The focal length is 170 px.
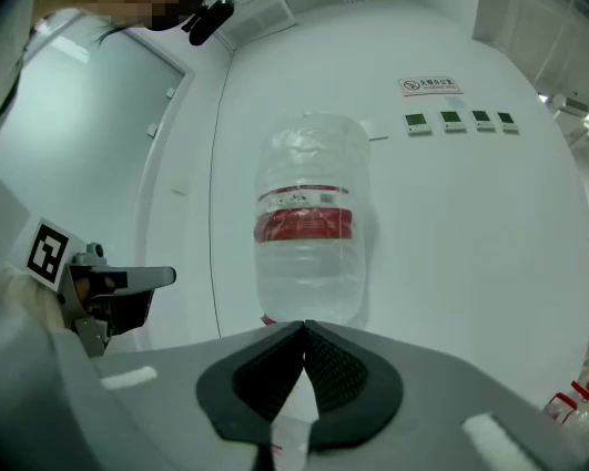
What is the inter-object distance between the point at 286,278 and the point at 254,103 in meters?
0.984

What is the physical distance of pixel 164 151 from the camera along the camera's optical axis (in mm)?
776

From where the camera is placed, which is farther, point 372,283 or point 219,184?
point 219,184

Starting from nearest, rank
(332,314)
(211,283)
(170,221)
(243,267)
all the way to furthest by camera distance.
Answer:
(332,314) < (243,267) < (211,283) < (170,221)

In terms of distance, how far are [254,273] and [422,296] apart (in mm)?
562

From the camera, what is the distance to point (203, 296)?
733mm

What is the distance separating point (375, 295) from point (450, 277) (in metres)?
0.229

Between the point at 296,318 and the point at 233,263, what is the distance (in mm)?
465

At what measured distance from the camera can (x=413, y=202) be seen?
43.1 cm

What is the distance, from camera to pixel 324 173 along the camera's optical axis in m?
0.303

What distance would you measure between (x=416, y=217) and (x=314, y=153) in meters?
0.357

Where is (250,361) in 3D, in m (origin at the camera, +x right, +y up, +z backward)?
(-0.019, -0.053, -0.060)

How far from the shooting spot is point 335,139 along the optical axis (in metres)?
0.304

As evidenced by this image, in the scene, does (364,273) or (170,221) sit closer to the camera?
(364,273)

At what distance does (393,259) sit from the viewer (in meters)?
0.440

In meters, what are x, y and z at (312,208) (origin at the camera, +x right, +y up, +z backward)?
(0.031, 0.047, -0.294)

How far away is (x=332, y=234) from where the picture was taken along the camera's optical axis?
0.291 meters

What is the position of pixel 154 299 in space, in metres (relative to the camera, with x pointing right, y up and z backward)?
(-0.693, -0.315, -0.671)

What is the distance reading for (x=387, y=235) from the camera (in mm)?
456

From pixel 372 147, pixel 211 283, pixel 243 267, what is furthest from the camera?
pixel 211 283

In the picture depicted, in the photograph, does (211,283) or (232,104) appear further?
(232,104)

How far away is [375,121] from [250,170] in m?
0.545

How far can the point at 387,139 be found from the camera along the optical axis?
0.482 meters
